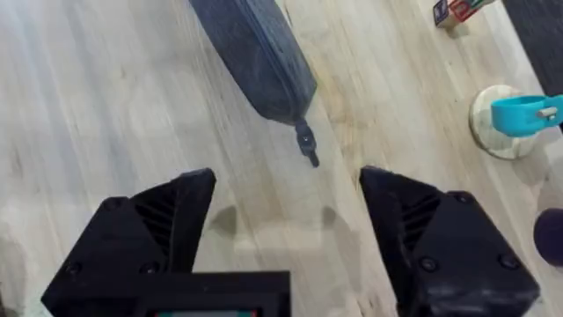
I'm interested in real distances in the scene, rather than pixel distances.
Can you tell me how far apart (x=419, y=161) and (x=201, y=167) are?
0.268 m

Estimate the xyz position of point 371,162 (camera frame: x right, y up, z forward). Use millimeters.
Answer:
(106, -11, 397)

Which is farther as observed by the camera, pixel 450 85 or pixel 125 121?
pixel 450 85

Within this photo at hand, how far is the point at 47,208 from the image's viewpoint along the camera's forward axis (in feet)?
1.091

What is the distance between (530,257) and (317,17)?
41.3 centimetres

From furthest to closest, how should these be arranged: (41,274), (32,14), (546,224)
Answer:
(546,224) → (32,14) → (41,274)

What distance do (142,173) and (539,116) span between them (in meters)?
0.427

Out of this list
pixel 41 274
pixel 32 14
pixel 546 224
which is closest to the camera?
pixel 41 274

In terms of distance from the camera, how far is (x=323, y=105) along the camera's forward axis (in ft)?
1.306

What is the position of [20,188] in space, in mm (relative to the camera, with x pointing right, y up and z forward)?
(-274, -36, 331)

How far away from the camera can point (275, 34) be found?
0.991 feet

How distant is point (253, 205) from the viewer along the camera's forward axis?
1.202 feet

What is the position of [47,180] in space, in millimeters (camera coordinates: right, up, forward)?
(-250, -28, 337)

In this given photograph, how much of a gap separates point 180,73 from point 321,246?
10.20 inches

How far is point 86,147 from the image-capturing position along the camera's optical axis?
1.140ft

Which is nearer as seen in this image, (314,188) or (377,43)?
(314,188)

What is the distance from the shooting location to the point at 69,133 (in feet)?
1.138

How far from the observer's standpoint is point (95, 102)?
356mm

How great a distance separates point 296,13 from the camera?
0.411 meters

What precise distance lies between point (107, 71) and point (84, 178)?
12.2 centimetres

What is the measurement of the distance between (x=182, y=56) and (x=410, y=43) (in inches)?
11.63

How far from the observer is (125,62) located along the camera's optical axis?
368mm

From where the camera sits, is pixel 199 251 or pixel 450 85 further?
pixel 450 85
